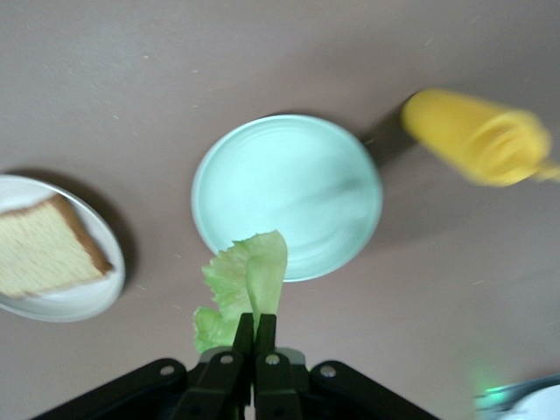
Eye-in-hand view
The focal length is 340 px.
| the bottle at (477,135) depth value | 22 cm |
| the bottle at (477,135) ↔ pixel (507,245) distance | 27 cm |
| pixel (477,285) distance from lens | 45 cm |
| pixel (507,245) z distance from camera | 42 cm |
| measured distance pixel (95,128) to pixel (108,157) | 3 cm |
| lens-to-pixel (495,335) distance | 50 cm |
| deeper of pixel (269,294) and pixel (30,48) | Pixel (30,48) |
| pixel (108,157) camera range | 37 cm |
